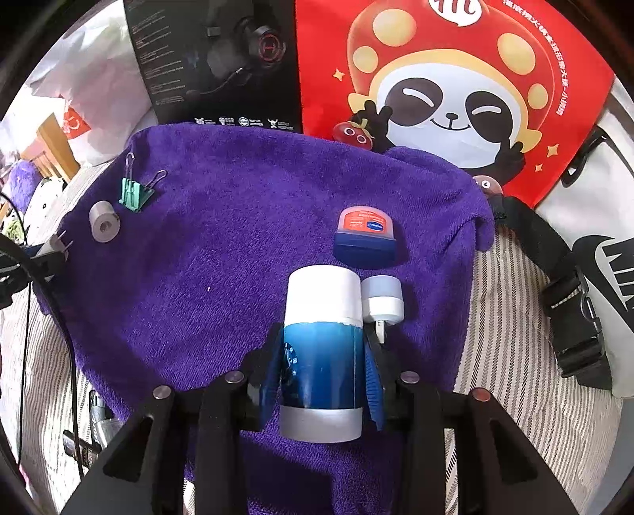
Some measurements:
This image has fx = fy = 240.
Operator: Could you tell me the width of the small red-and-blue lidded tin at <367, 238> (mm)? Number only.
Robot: 35
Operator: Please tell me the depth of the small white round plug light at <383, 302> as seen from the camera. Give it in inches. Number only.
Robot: 4.4
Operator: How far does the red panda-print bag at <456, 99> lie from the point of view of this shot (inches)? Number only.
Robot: 4.5
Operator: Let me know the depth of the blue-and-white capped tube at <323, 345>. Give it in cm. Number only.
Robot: 9.2
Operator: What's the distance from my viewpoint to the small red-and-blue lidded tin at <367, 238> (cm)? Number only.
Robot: 13.2
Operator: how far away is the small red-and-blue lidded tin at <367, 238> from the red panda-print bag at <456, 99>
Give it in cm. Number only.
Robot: 11.6
